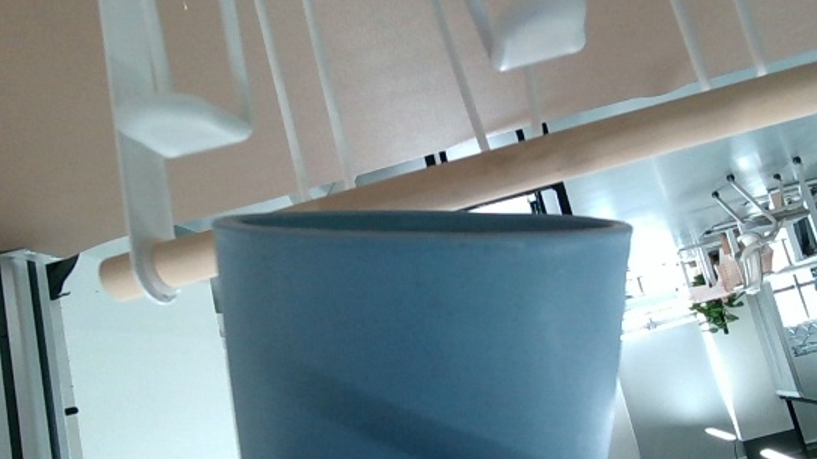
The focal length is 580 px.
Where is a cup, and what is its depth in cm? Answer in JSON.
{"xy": [427, 426], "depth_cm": 8.4}
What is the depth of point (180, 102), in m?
0.12
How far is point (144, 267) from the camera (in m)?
0.16
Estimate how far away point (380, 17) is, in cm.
34.9
